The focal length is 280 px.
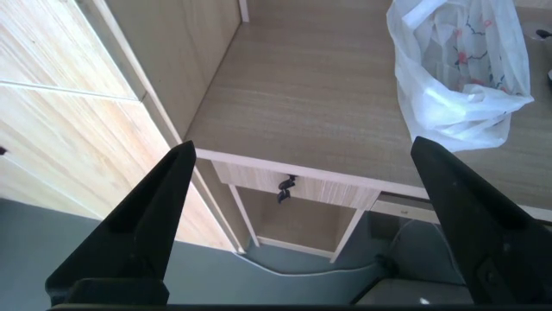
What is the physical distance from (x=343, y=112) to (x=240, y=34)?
256mm

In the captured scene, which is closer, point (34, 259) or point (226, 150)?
point (226, 150)

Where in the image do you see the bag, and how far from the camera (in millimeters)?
[462,73], 436 millimeters

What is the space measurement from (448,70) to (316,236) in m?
0.583

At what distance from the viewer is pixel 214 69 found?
1.561ft

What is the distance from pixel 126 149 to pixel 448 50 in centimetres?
53.9

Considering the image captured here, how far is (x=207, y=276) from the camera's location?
92.3 cm

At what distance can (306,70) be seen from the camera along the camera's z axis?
1.567 ft

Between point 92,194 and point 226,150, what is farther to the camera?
point 92,194

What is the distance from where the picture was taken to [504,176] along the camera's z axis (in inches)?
14.90

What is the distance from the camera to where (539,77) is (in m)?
0.456

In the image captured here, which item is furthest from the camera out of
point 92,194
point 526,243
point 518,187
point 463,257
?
point 92,194

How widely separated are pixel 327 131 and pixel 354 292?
0.667m

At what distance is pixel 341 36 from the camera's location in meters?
0.515

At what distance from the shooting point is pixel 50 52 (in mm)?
274

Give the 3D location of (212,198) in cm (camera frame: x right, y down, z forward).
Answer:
(-12.8, 7.8, 57.3)

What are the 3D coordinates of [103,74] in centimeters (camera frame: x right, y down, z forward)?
(-17.5, -8.6, 28.6)

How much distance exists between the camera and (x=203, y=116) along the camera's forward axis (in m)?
0.439
